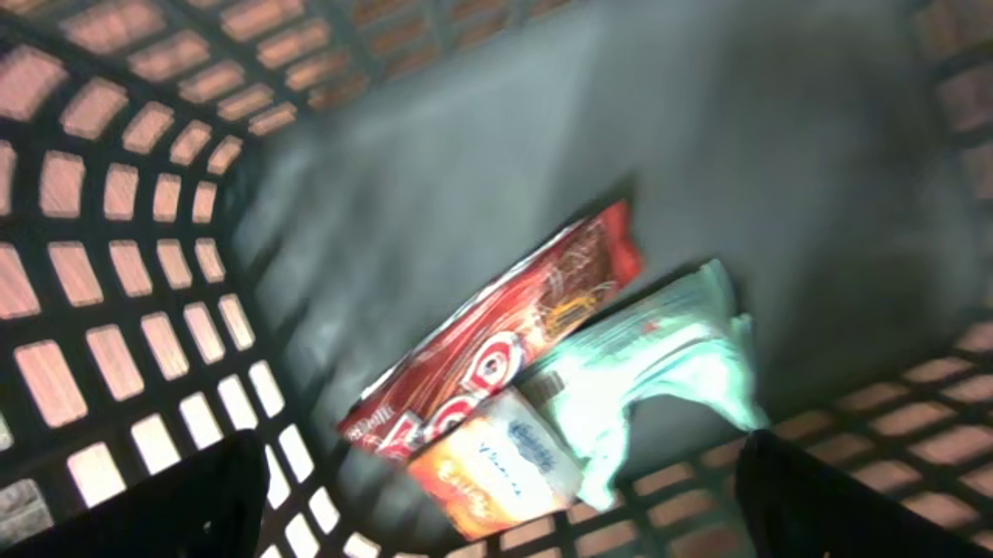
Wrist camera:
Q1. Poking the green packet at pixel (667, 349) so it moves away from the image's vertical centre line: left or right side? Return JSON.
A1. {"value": "left"}

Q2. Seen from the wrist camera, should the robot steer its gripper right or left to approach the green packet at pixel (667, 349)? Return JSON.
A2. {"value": "right"}

